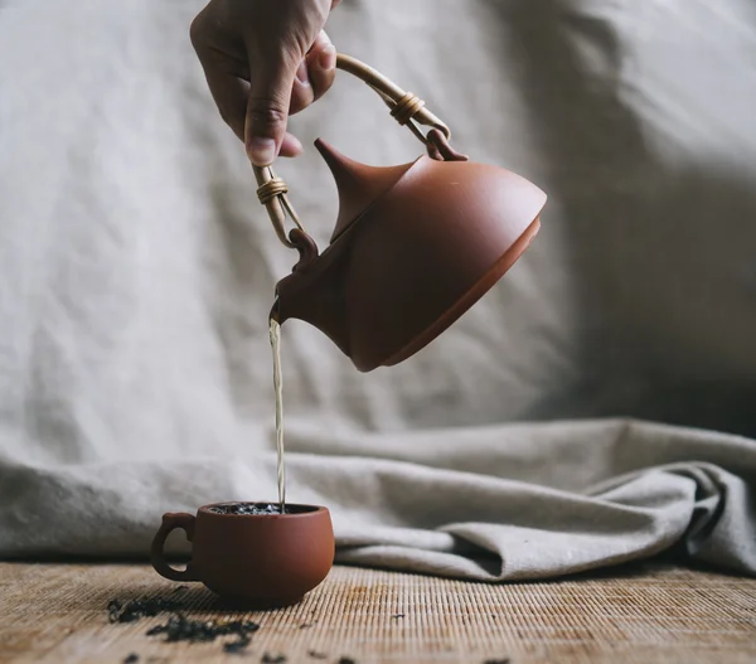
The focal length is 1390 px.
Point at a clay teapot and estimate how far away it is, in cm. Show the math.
Pixel: (401, 241)
Endpoints: (280, 321), (492, 165)
Size in pixels = √((492 - 280)² + (321 - 165)²) = 263 px
True size ≈ 12.7 cm
Depth = focal length · true size / size in pixels = 1390 · 12.7 / 263 = 67.1 cm
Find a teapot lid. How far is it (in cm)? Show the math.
Pixel: (357, 184)
Endpoints: (330, 241), (368, 166)
Size in pixels = √((368 - 330)² + (241 - 166)²) = 84 px
True size ≈ 4.2 cm
Depth = focal length · true size / size in pixels = 1390 · 4.2 / 84 = 69.5 cm
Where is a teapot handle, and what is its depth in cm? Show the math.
Pixel: (398, 111)
Endpoints: (267, 209), (421, 101)
Size in pixels = √((421 - 267)² + (209 - 101)²) = 188 px
True size ≈ 10.0 cm
Depth = focal length · true size / size in pixels = 1390 · 10.0 / 188 = 73.9 cm
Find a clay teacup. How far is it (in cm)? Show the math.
Pixel: (252, 552)
Endpoints: (153, 548), (333, 555)
Size in pixels = √((333 - 153)² + (555 - 548)²) = 180 px
True size ≈ 9.2 cm
Depth = focal length · true size / size in pixels = 1390 · 9.2 / 180 = 71.0 cm
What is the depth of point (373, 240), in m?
0.67
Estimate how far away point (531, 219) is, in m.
0.67
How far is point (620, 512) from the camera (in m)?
0.87
